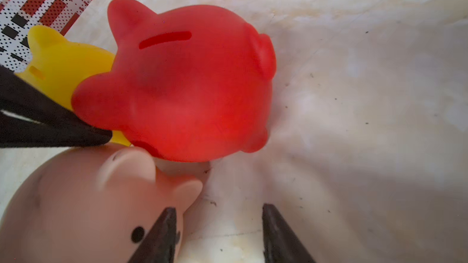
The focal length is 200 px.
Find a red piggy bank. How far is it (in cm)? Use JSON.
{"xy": [183, 93], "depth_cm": 10.3}
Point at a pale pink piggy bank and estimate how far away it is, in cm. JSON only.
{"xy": [81, 212], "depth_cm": 9.9}
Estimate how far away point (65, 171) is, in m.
0.110
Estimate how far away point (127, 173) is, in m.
0.113
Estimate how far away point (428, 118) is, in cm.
12.9
